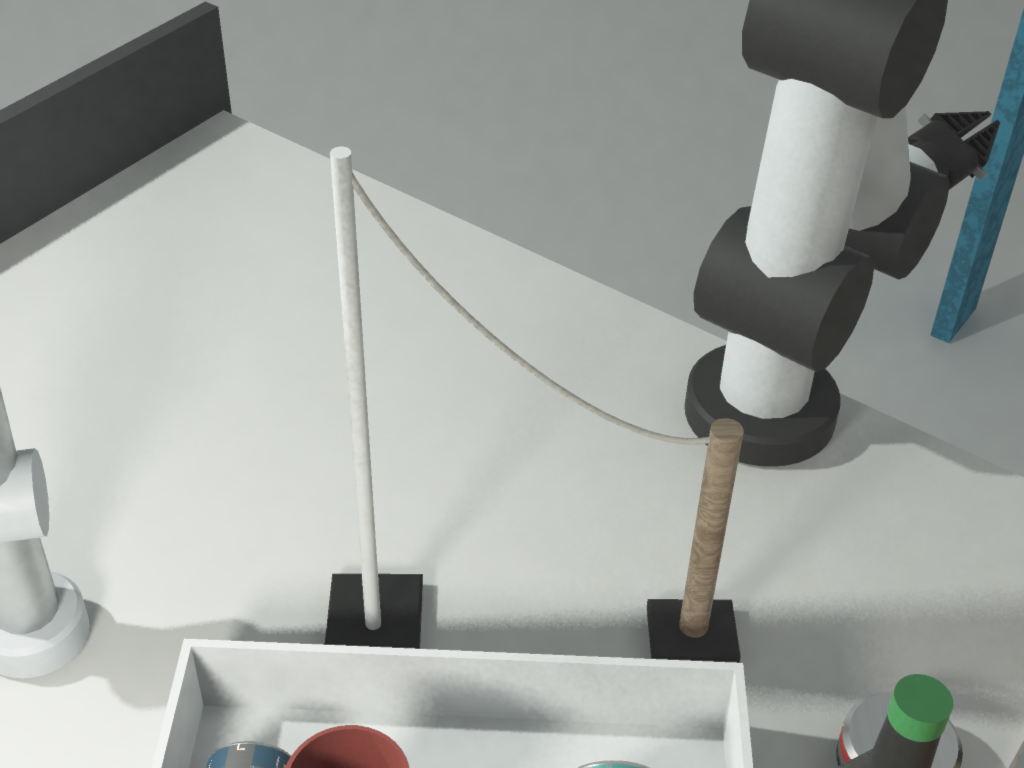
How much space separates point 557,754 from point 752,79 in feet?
8.47

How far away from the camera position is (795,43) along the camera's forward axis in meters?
1.05

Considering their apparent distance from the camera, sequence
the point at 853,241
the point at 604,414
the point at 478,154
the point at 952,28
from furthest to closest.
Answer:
the point at 952,28
the point at 478,154
the point at 853,241
the point at 604,414

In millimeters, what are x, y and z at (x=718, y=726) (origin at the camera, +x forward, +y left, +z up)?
(1078, -153, -254)

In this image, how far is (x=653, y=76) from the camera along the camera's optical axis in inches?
133.46

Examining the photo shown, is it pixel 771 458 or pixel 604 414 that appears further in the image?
pixel 771 458

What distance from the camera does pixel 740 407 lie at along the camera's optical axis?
1.28 metres

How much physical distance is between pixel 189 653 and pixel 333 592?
0.15 m

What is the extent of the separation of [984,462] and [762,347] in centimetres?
24.1

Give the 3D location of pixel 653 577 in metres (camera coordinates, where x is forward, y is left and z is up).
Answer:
(1.188, -0.116, -0.158)

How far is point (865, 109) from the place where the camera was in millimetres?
1067

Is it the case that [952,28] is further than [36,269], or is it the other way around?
[952,28]

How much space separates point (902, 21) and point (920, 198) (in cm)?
33.3

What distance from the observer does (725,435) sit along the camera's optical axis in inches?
38.74

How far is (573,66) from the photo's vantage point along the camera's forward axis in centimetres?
341.6

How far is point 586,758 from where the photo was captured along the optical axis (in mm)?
1058

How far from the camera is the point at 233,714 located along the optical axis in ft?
3.54

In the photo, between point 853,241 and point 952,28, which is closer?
point 853,241

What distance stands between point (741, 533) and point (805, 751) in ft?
0.70

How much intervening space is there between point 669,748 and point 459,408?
396 millimetres

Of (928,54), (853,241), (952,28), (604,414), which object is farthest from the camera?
(952,28)

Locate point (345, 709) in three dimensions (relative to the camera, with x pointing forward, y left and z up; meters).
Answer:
(1.081, 0.124, -0.242)

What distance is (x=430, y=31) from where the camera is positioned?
3522 mm
